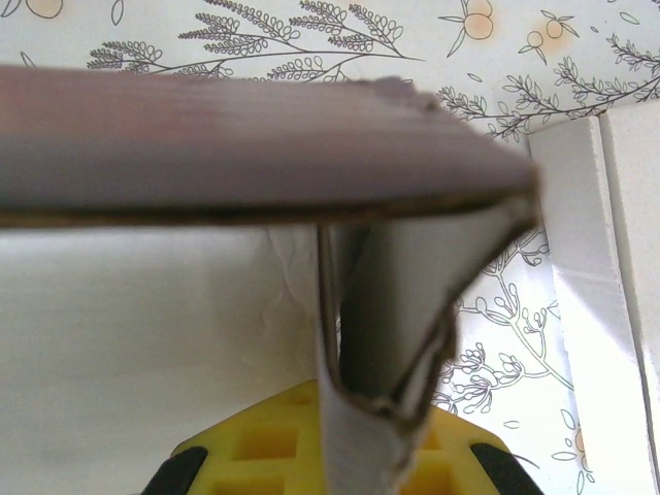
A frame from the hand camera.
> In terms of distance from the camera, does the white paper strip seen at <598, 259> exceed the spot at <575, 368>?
No
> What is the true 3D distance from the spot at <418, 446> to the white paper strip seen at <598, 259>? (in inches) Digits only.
3.6
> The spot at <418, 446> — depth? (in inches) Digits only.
2.8
